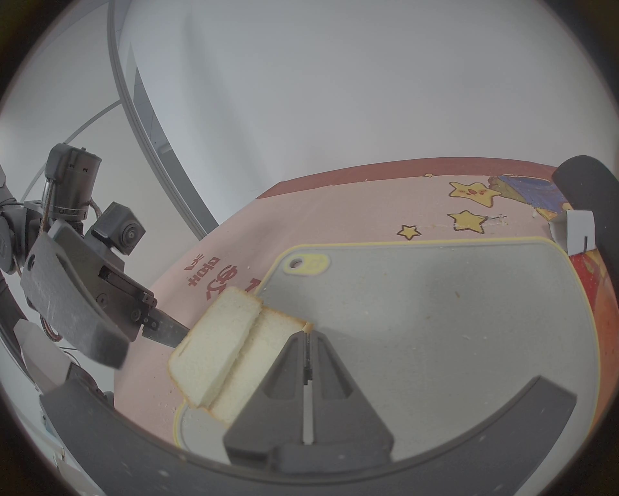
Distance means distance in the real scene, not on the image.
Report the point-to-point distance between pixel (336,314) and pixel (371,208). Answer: 0.140 meters
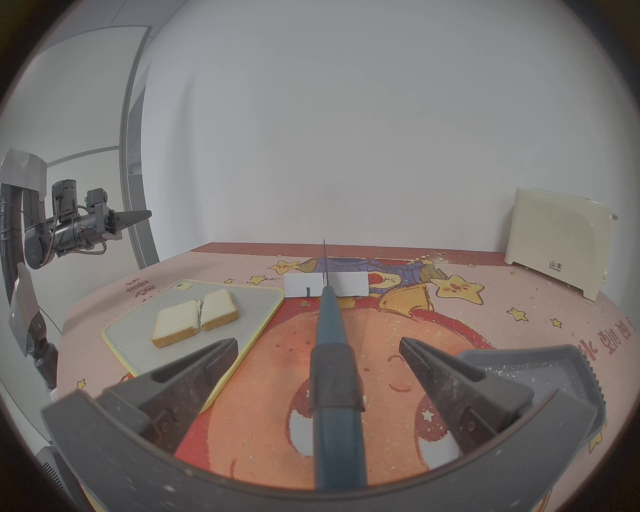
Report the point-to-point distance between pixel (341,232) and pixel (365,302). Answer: 0.274 meters
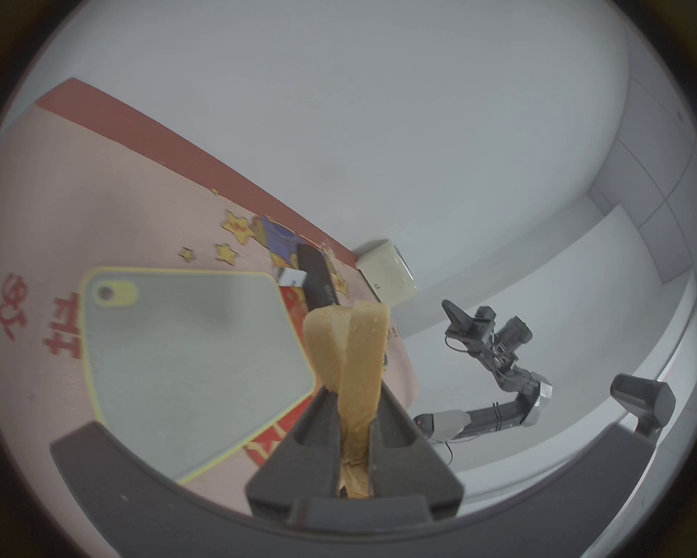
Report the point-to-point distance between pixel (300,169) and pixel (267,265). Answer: 0.253 meters
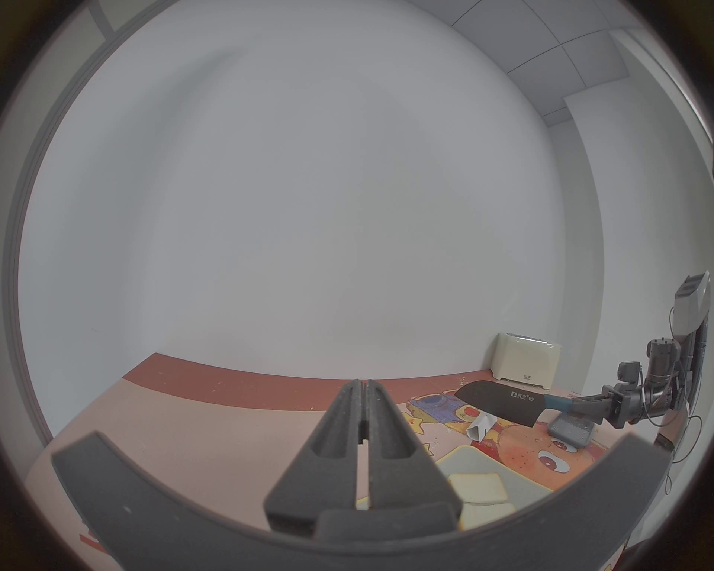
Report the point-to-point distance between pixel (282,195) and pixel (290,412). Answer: 0.403 meters
